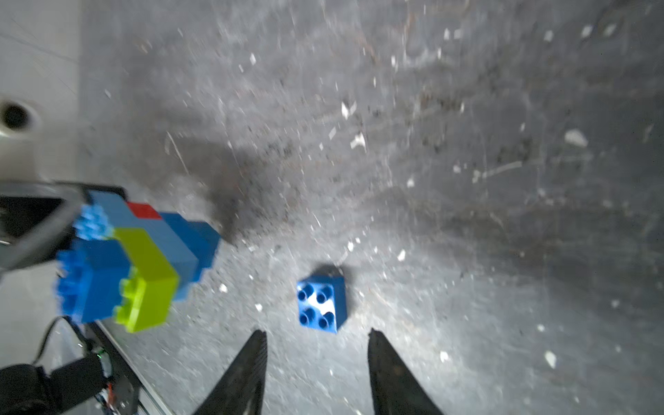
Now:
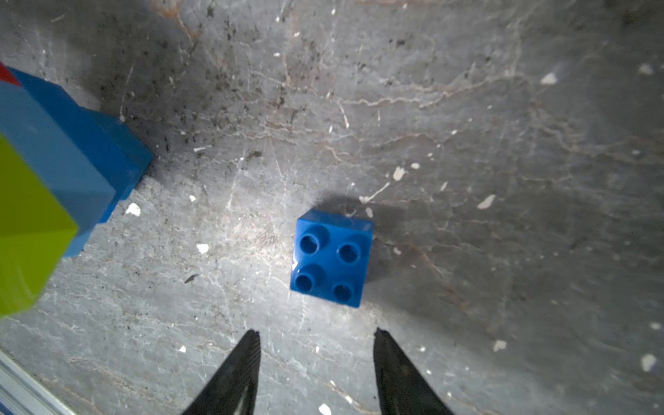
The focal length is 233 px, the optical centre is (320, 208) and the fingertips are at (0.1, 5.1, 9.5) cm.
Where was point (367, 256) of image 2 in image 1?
[331, 298]
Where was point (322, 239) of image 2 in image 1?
[307, 291]
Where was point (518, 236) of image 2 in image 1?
[427, 274]
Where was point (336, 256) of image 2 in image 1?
[315, 301]
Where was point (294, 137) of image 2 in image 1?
[295, 235]
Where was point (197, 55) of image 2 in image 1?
[247, 202]
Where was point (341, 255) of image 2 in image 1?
[317, 299]
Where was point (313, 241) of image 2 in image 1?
[304, 293]
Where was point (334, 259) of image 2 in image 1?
[315, 303]
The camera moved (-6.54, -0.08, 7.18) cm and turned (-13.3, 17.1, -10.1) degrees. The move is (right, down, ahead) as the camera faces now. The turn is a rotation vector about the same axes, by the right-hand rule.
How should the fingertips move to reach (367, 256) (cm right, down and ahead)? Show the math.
Same point in image 1: (331, 298)
Lens distortion: small
Corrected for the turn = (331, 298) rotated by (13.3, -17.1, 10.1) degrees = (251, 237)
Parallax in x = 251 - 367 = -116 px
Pixels from centre = 251 - 320 = -69 px
Depth = (focal length * move right - pixels from centre * move ahead) / parallax = (233 * (-6.54) - (-69) * 7.18) / (-116) = (-1523.82 - (-495.42)) / (-116) = -1028.4 / (-116) = 8.9 cm
Right of the camera = (x - centre x) * depth / focal length = (367 - 320) * 8.9 / 233 = 1.8 cm
Down from the camera = (y - centre y) * depth / focal length = (256 - 208) * 8.9 / 233 = 1.8 cm
Offset = (right, down, depth) - fingertips = (1.8, 1.8, 8.9) - (0.1, 5.1, 9.5) = (1.7, -3.3, -0.6) cm
Would the fingertips close on that exact spot? no
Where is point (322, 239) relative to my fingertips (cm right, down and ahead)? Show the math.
Same point in image 1: (307, 291)
Lens distortion: small
Corrected for the turn = (307, 291) rotated by (13.3, -17.1, 10.1) degrees = (226, 227)
Parallax in x = 226 - 322 = -96 px
Pixels from centre = 226 - 320 = -94 px
Depth = (focal length * move right - pixels from centre * move ahead) / parallax = (233 * (-6.54) - (-94) * 7.18) / (-96) = (-1523.82 - (-674.92)) / (-96) = -848.9 / (-96) = 8.8 cm
Right of the camera = (x - centre x) * depth / focal length = (322 - 320) * 8.8 / 233 = 0.1 cm
Down from the camera = (y - centre y) * depth / focal length = (239 - 208) * 8.8 / 233 = 1.2 cm
Offset = (right, down, depth) - fingertips = (0.1, 1.2, 8.8) - (0.1, 5.1, 9.5) = (0.0, -3.9, -0.7) cm
Would the fingertips close on that exact spot? no
